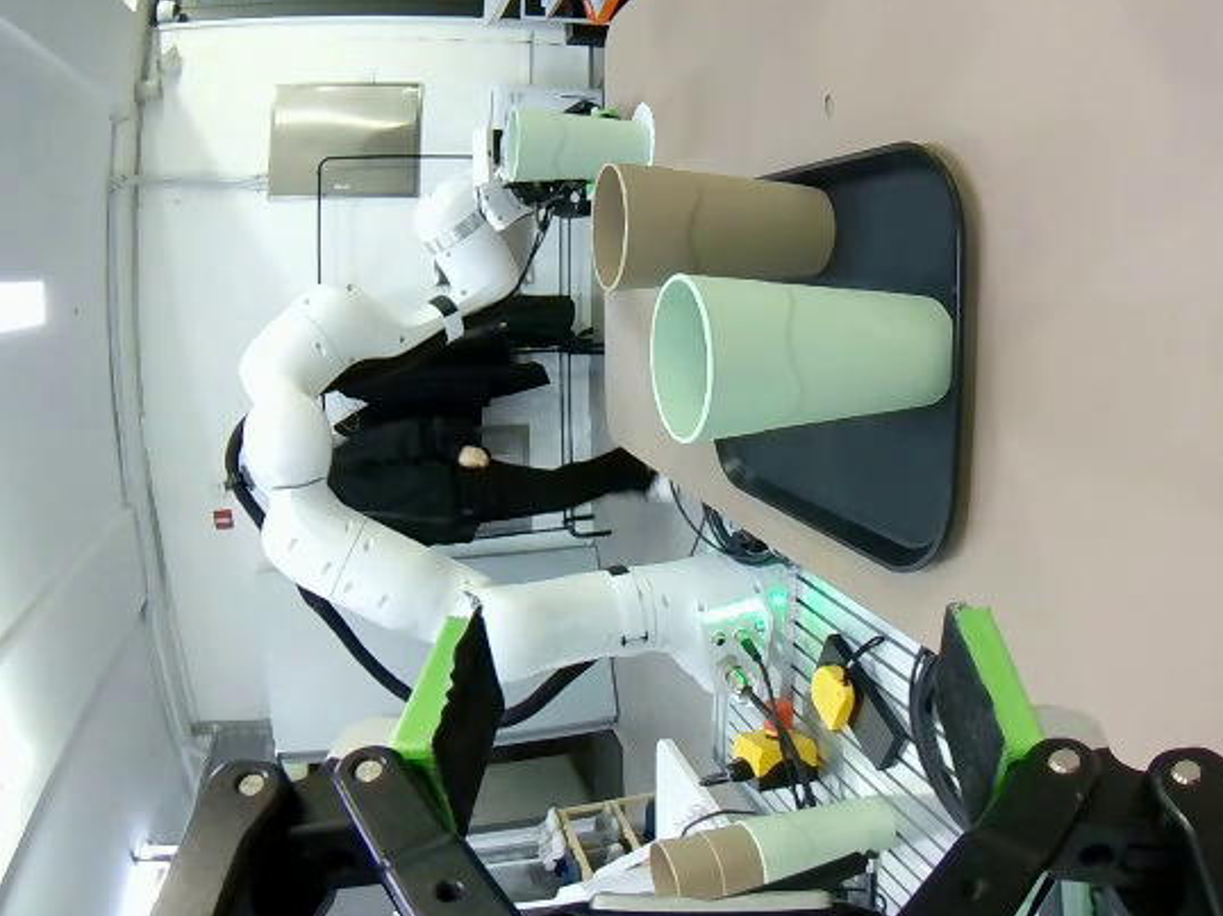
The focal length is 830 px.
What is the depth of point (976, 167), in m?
0.430
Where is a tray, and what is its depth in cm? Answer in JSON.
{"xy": [869, 483], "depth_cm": 54.9}
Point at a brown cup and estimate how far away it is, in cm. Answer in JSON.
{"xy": [662, 221], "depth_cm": 50.8}
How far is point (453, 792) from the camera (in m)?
0.109
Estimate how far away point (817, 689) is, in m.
0.852
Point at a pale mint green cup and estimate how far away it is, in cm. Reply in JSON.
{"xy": [749, 353], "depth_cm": 39.2}
